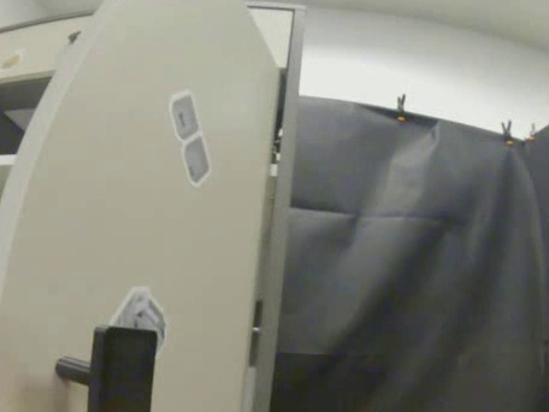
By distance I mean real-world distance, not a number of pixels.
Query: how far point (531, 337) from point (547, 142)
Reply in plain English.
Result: Just about 0.63 m.
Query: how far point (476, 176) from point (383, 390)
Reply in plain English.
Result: Just about 0.71 m.
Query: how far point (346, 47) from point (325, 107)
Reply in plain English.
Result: Just about 0.61 m.
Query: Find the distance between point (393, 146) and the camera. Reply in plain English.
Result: Estimated at 1.06 m.
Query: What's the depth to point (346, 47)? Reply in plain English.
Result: It's 1.49 m away.
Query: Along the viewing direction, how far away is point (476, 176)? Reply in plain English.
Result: Approximately 1.00 m.
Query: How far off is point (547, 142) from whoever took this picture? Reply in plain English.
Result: It's about 0.92 m away.
